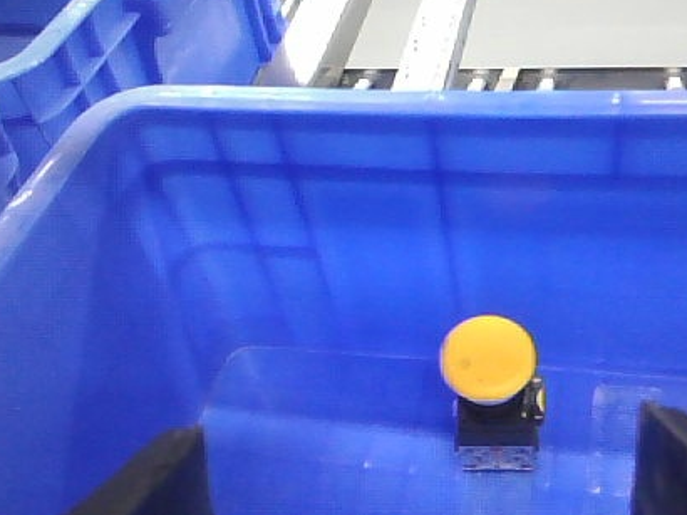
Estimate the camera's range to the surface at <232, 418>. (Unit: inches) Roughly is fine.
17

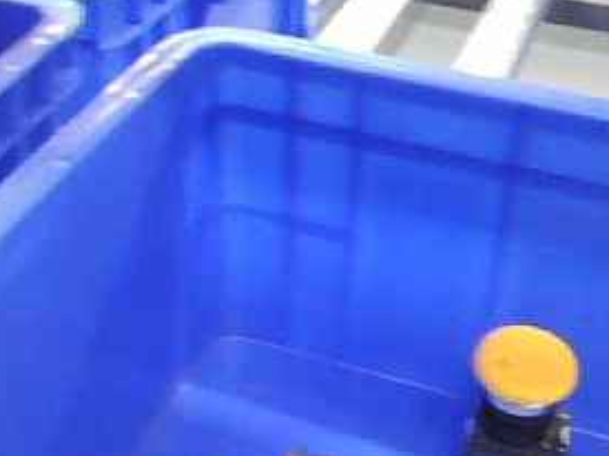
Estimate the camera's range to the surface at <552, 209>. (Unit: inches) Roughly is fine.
17

